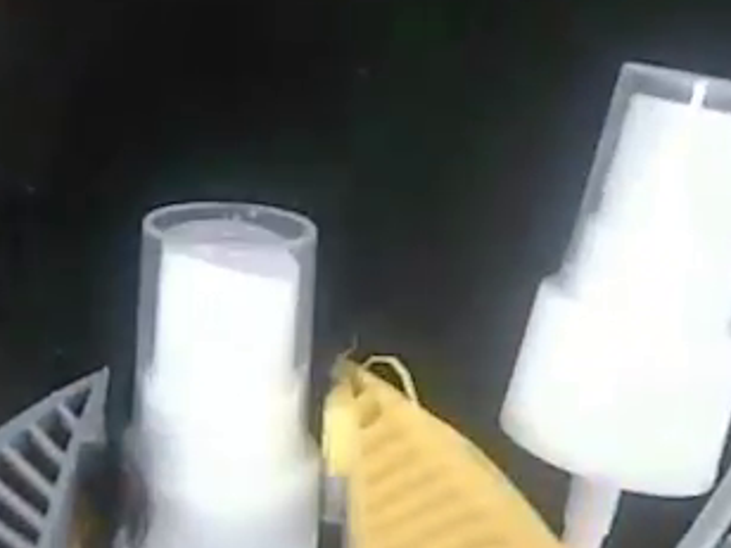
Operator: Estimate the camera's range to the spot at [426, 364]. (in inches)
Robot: 5.3
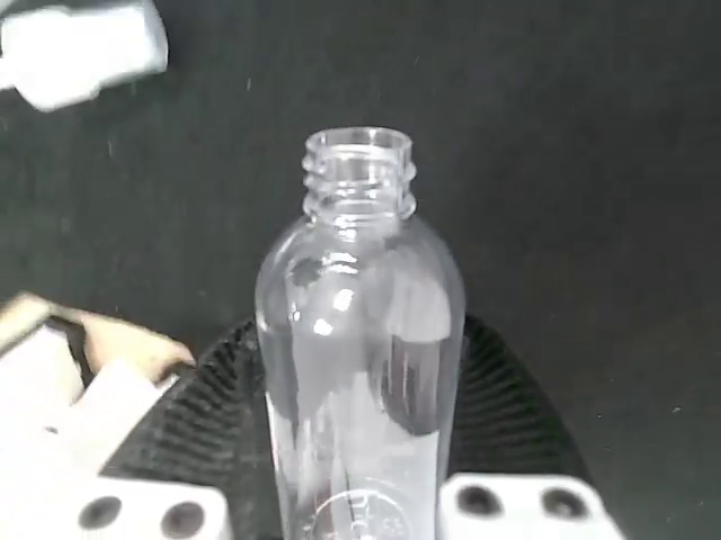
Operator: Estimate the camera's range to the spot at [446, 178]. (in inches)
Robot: 7.0
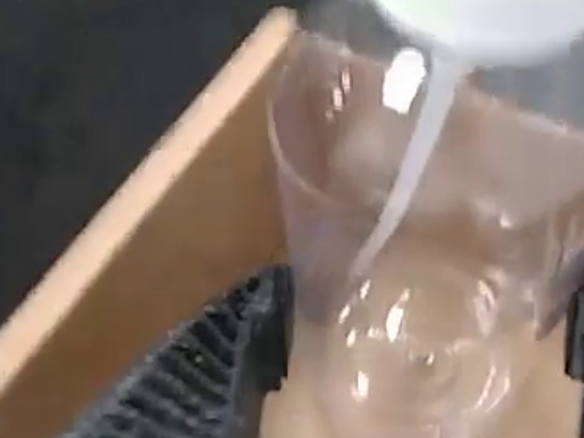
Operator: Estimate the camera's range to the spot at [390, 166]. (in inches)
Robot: 3.3
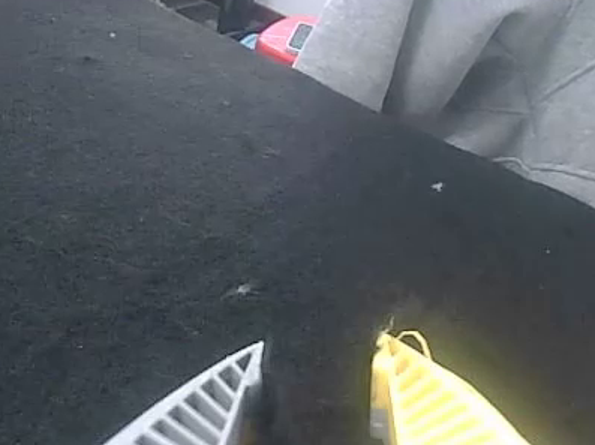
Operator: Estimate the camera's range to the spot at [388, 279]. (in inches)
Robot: 14.1
